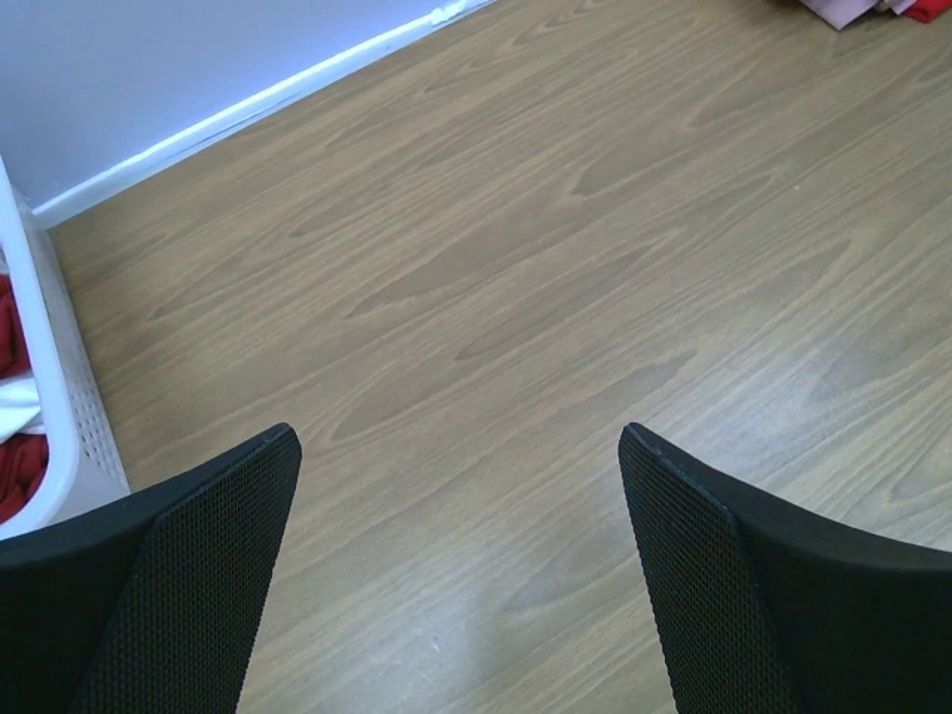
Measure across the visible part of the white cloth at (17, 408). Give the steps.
Physical size ≈ 3.4 cm
Endpoints: (11, 378), (22, 432)
Apparent size = sqrt((22 - 11)^2 + (432 - 378)^2) = 55 px
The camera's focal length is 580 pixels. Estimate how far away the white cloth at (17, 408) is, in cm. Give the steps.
Depth = focal length * physical size / apparent size = 580 * 3.4 / 55 = 35.9 cm
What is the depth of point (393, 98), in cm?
50.3
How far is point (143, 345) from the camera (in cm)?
42.6
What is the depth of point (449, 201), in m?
0.445
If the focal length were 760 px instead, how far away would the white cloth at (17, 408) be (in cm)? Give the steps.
Depth = focal length * physical size / apparent size = 760 * 3.4 / 55 = 47.0 cm
